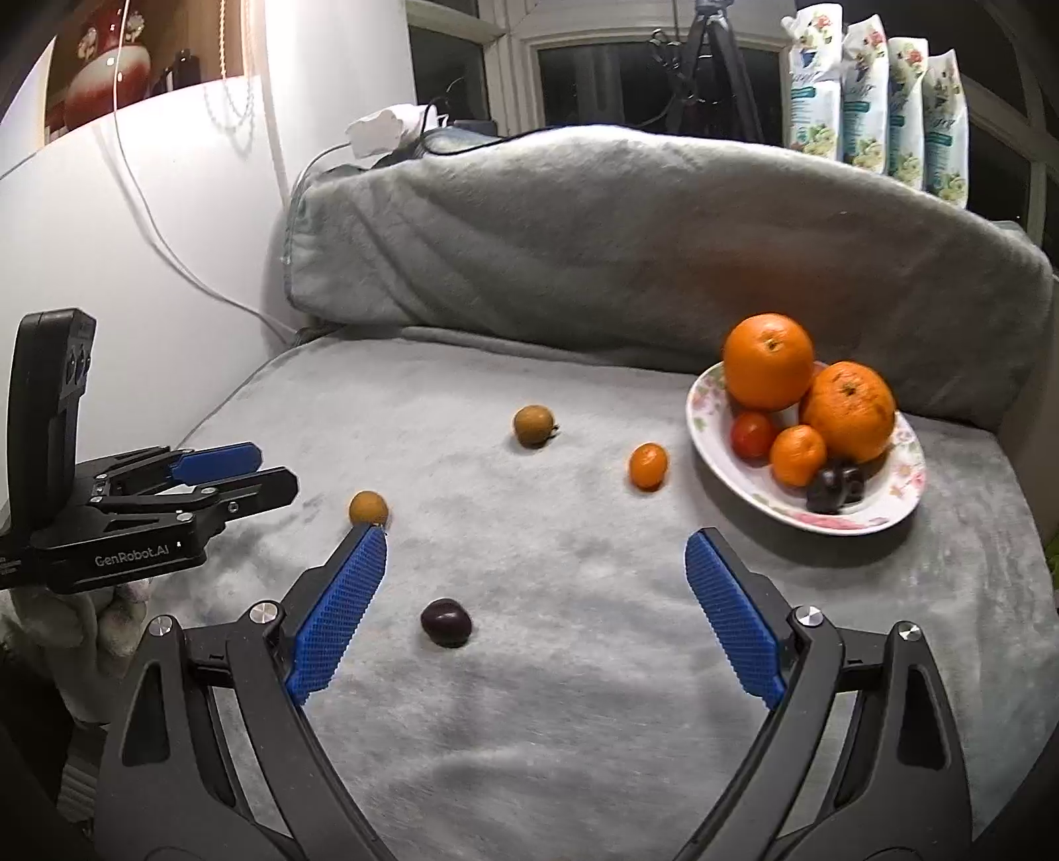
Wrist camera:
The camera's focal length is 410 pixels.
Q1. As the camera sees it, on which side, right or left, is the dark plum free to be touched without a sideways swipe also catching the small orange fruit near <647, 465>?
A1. left

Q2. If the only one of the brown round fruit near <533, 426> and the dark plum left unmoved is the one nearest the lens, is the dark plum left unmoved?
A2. yes

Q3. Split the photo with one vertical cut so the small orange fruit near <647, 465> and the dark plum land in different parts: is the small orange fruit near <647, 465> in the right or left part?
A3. right

